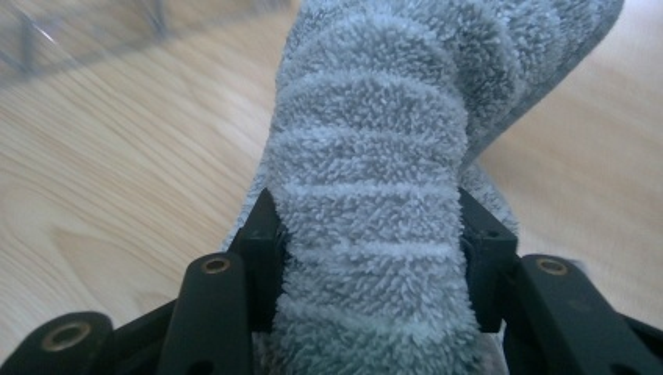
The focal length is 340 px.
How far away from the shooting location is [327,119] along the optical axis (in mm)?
77

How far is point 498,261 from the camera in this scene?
0.233ft

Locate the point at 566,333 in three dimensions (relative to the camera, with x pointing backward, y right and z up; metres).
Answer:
(-0.050, 0.035, -0.022)

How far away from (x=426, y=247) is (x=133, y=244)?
5.75 inches

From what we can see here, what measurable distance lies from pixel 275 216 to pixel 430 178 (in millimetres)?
36

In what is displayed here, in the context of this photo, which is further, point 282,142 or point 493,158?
point 493,158

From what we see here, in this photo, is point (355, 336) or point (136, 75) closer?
point (355, 336)

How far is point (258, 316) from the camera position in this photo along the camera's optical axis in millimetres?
74

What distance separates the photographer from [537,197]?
159mm

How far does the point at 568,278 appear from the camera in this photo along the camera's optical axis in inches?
2.47

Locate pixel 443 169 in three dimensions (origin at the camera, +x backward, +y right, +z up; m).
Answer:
(-0.075, 0.025, 0.004)

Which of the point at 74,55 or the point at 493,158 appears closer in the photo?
the point at 493,158

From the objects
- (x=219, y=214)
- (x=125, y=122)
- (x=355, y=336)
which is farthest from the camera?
(x=125, y=122)

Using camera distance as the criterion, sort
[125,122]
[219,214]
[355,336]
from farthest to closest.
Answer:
1. [125,122]
2. [219,214]
3. [355,336]

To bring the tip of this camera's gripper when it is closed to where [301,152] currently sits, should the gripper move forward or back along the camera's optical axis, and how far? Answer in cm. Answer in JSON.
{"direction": "back", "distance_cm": 3.5}

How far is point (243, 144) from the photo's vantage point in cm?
17.5

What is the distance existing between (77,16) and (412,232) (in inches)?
10.01

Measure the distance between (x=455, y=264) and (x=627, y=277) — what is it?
0.421ft

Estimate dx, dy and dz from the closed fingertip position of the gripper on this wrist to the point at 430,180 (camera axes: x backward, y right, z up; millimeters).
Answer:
(39, 13, 8)

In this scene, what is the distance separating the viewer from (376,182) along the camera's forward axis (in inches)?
2.84

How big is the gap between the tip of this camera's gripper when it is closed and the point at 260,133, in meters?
0.086

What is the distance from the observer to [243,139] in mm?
176

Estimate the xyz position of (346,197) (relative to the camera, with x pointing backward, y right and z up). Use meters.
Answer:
(-0.072, 0.003, -0.002)

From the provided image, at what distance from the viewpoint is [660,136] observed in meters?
0.166

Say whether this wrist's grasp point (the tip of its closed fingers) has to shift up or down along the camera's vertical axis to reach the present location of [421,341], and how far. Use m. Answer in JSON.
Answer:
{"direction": "down", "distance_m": 0.022}

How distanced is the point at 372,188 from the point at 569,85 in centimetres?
16.7

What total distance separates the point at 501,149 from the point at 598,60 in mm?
80
